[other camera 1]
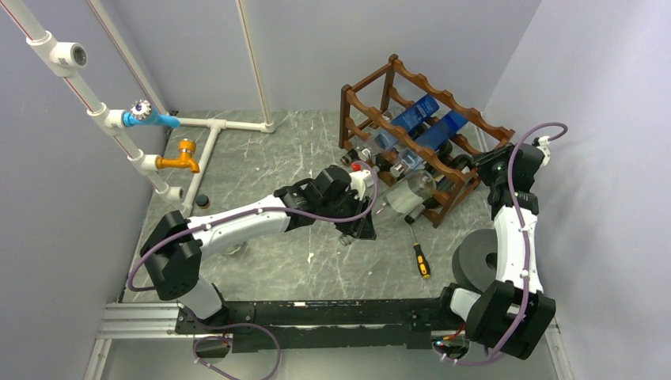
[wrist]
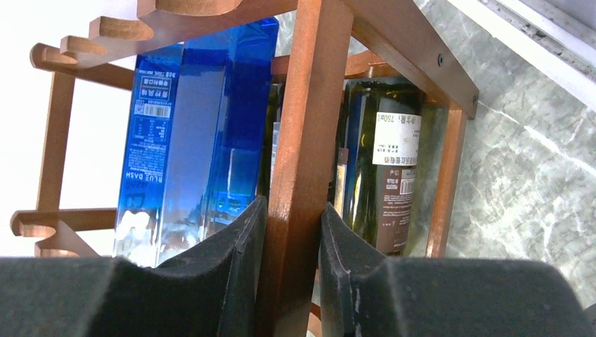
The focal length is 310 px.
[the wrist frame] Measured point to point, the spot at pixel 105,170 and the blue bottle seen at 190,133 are 0.489 m apart.
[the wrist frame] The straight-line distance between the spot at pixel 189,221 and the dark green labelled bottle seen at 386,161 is 0.169 m.
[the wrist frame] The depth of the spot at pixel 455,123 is 0.273 m.
